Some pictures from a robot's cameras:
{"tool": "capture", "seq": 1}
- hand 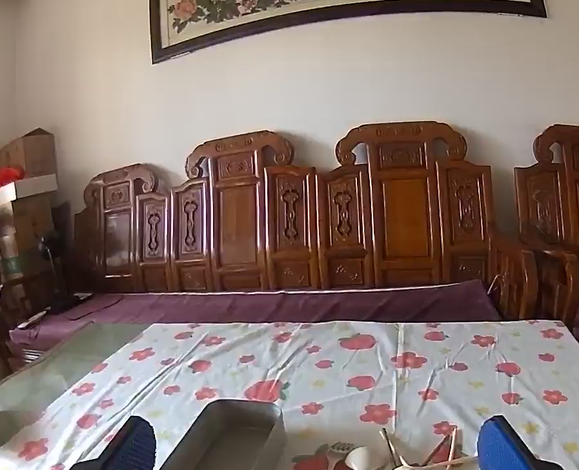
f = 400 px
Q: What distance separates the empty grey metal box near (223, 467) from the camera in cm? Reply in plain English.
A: The depth of the empty grey metal box near (223, 467) is 47.3 cm.
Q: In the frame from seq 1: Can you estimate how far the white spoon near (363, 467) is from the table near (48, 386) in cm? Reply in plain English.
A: The Euclidean distance from the table near (48, 386) to the white spoon near (363, 467) measures 74.5 cm.
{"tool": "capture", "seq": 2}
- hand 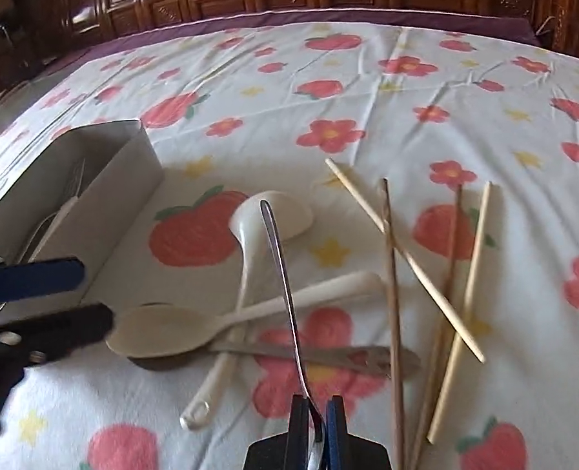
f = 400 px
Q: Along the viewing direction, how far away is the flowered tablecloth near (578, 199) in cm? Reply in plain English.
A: The range from the camera to the flowered tablecloth near (578, 199) is 24.6 cm.
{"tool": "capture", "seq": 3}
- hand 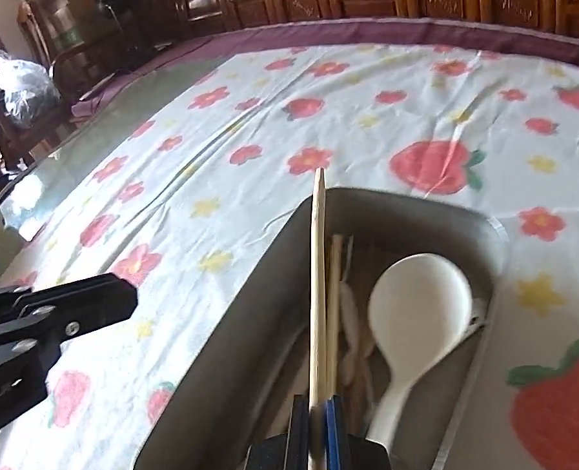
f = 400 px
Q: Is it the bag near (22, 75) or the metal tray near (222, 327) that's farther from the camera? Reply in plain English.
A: Of the bag near (22, 75) and the metal tray near (222, 327), the camera is farther from the bag.
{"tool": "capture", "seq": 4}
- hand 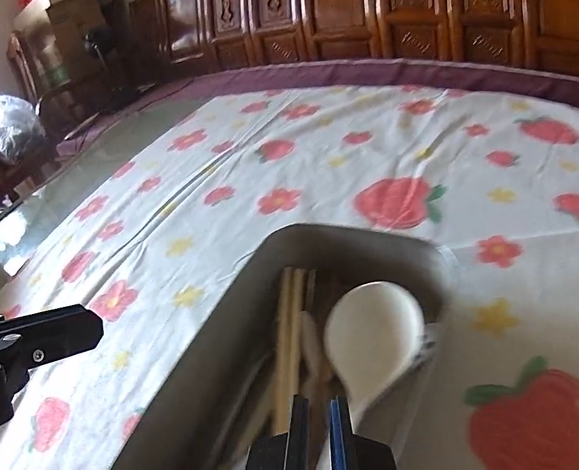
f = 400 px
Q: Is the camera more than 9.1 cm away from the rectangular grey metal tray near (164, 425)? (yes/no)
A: Yes
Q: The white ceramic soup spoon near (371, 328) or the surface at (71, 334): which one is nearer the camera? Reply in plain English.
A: Of the white ceramic soup spoon near (371, 328) and the surface at (71, 334), the camera is closer to the surface at (71, 334).
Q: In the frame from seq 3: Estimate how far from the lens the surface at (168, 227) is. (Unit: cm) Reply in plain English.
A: The depth at the surface at (168, 227) is 36.0 cm.
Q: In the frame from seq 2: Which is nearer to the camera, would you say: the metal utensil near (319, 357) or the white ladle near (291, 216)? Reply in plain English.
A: Comparing how far the metal utensil near (319, 357) and the white ladle near (291, 216) are from the camera, the nearer is the metal utensil.
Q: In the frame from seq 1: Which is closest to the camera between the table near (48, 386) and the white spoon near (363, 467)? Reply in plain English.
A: Depth-wise, of the table near (48, 386) and the white spoon near (363, 467), the nearer is the white spoon.
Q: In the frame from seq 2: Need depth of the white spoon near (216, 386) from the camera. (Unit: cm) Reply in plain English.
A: Measured from the camera, the white spoon near (216, 386) is 19.3 cm away.
